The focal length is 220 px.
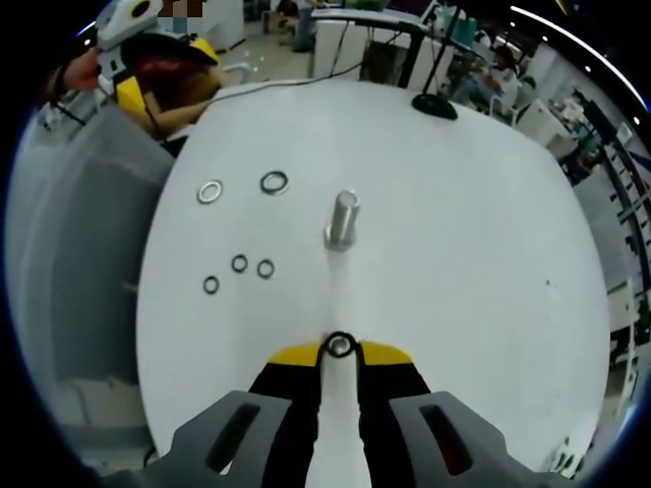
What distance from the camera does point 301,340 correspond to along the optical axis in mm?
177

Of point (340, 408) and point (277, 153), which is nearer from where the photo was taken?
point (340, 408)

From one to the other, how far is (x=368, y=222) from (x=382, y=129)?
0.605ft

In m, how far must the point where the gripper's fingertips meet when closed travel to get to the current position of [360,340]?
0.06

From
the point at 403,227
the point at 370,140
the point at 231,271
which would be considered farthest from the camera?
the point at 370,140

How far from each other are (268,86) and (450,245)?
44.7 cm

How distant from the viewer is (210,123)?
0.945ft

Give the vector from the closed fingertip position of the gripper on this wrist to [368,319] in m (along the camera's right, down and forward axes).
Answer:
(0.029, 0.004, 0.063)

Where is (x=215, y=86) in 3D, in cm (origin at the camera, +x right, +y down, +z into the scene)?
(-43.1, -59.3, 53.5)

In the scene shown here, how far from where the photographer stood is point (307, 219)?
22.5 cm

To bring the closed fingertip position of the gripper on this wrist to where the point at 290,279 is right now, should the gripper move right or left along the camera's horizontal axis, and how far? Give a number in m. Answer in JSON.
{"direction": "left", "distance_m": 0.044}

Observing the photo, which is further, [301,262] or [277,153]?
[277,153]

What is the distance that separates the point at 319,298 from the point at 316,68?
224.5 centimetres

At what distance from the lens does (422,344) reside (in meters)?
0.18

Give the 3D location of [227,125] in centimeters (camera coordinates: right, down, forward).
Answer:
(-17.5, -20.4, 28.5)

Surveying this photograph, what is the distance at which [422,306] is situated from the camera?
197mm

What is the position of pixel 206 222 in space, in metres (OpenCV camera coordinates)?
(-0.142, -0.030, 0.213)

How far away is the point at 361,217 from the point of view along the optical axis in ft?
0.76

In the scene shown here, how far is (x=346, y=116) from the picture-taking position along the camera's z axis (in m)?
0.31

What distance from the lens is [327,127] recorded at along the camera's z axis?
293 mm

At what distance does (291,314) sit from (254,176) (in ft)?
0.56

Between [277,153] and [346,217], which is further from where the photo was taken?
[277,153]

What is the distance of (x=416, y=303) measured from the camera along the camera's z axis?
198 mm

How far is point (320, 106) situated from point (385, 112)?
11.7 cm

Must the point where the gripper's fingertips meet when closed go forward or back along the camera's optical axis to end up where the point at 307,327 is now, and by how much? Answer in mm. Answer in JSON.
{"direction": "forward", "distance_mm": 56}

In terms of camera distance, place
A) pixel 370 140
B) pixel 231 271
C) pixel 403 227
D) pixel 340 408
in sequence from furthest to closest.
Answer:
pixel 370 140, pixel 403 227, pixel 231 271, pixel 340 408

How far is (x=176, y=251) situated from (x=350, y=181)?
220mm
